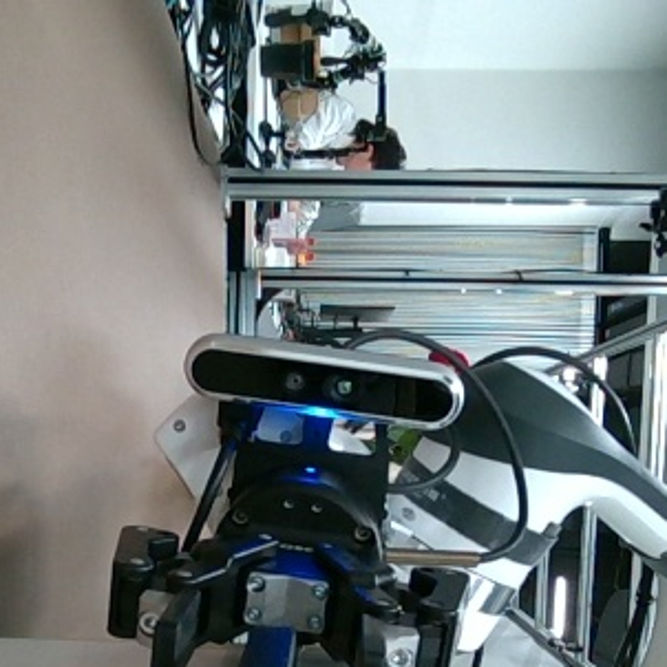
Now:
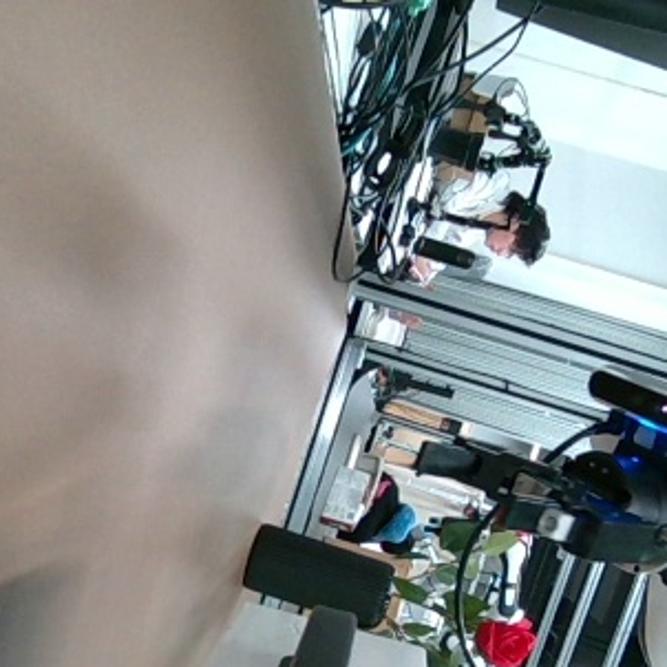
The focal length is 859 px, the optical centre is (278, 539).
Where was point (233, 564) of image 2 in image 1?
hidden
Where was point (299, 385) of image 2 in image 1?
[197, 280]
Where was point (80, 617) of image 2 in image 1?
[9, 409]
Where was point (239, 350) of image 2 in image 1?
[112, 178]
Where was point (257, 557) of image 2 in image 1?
hidden
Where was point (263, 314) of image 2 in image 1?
[129, 152]
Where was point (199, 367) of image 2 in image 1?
[69, 167]
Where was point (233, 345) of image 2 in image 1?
[103, 167]
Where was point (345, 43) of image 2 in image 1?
out of view
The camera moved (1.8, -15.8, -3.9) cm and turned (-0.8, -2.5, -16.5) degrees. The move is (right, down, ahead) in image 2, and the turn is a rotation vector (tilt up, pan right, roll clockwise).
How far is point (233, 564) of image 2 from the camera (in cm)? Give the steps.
In image 1: hidden, so can't triangulate
Depth: about 107.3 cm
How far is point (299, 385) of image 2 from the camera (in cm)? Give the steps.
In image 1: (197, 280)
Lens distortion: small
With the camera's turn undone = (197, 280) rotated by (0.8, 2.5, 16.5) degrees = (313, 260)
Shift in y = 260 - 385 = -125 px
Pixels from centre = 260 - 539 = -279 px
Depth = (focal length * move down - pixels from centre * move ahead) / shift = (859 * (-15.8) - (-279) * (-3.9)) / (-125) = (-13572.2 - 1088.1) / (-125) = -14660.3 / (-125) = 117.3 cm
